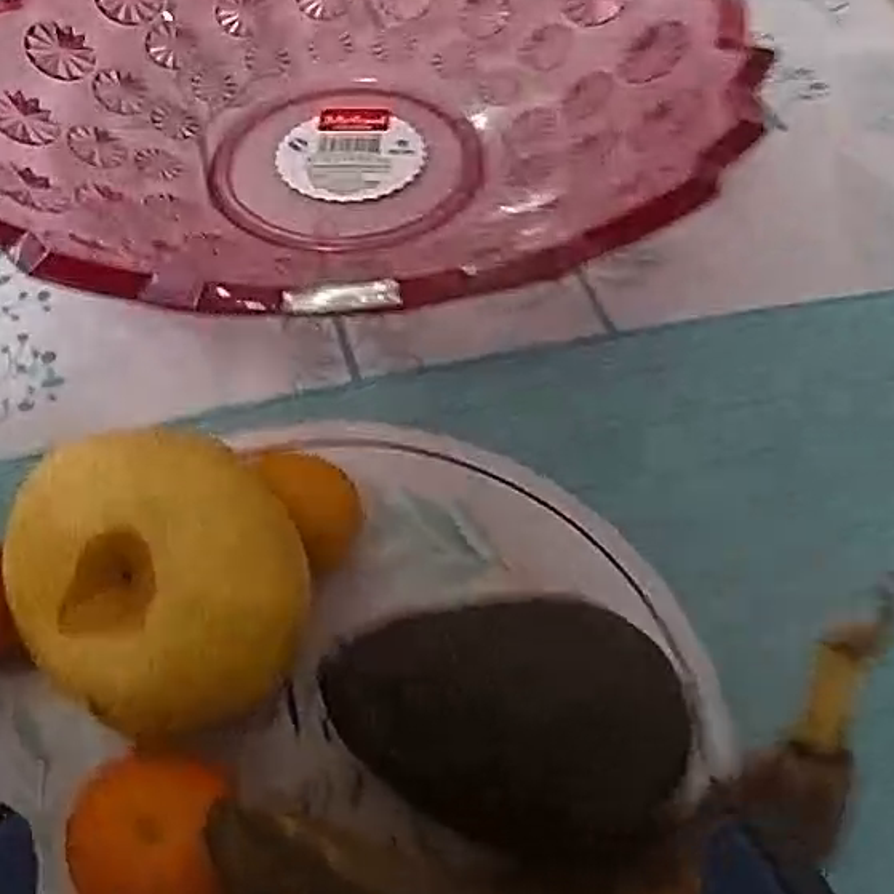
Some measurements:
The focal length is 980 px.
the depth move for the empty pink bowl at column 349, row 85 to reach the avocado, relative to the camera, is closer
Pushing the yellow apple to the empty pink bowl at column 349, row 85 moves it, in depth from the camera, farther
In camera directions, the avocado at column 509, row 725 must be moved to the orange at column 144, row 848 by 7.4cm left, 2.7cm down and 0.0cm forward.
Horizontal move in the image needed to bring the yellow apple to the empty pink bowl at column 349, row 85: right.
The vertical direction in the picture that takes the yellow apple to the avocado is down.
